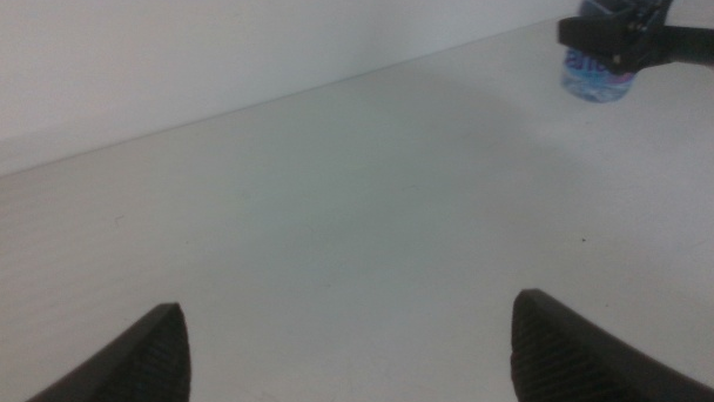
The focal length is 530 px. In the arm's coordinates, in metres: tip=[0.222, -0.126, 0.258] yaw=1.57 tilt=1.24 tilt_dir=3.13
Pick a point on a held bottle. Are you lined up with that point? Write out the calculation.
Held bottle: pixel (598, 68)
Where the gripper would land if it went straight down: below the picture
Offset right in the picture ≈ 0.229 m
Offset up in the picture ≈ 0.363 m
Picture right, in the arm's axes = (cos(yaw), sin(yaw)) = (cos(1.57), sin(1.57)) = (0.001, 1.000)
Picture up, in the arm's axes = (-sin(yaw), cos(yaw)) = (-1.000, 0.001)
Move = offset right * picture right + offset up * picture up = 0.229 * (0.001, 1.000) + 0.363 * (-1.000, 0.001) = (-0.363, 0.229) m
Goal = tip + move = (0.222, -0.126) + (-0.363, 0.229) = (-0.141, 0.103) m
Distance to move = sqrt((-0.363)^2 + 0.229^2) = 0.429 m
Lined up (within 0.02 m)? 0.429 >= 0.02, so no
